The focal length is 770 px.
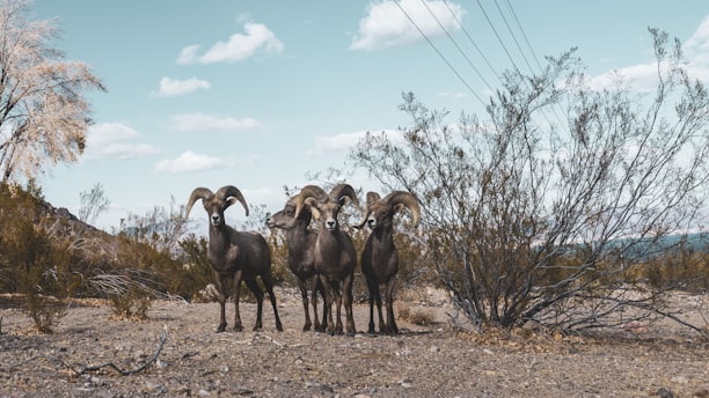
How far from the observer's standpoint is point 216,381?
700 centimetres

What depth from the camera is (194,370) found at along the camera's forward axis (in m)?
7.43

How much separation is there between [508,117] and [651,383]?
13.6 feet

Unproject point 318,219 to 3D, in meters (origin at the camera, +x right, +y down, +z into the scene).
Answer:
(-0.51, 0.28, 10.66)

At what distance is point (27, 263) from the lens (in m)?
15.2

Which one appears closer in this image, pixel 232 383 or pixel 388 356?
pixel 232 383

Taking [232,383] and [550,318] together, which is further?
[550,318]

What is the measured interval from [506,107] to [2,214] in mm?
10825

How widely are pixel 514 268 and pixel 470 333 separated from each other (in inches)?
43.9

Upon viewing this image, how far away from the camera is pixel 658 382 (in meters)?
8.37

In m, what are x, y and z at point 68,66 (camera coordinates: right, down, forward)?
(-11.32, -5.26, 29.61)

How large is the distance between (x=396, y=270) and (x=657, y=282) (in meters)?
3.91

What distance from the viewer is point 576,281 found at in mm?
11734

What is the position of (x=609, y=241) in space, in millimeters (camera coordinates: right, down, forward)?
(3550, 591, 11274)

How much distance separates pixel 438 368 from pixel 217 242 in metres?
3.86

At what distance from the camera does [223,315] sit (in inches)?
425

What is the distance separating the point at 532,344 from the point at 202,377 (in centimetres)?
504

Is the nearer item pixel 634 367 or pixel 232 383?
pixel 232 383

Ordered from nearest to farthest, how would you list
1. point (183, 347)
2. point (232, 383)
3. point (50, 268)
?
point (232, 383), point (183, 347), point (50, 268)

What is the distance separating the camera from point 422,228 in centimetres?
1177

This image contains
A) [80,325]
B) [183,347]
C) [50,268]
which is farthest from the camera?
[50,268]

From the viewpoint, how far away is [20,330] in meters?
10.2

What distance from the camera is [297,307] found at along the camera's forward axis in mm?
16133
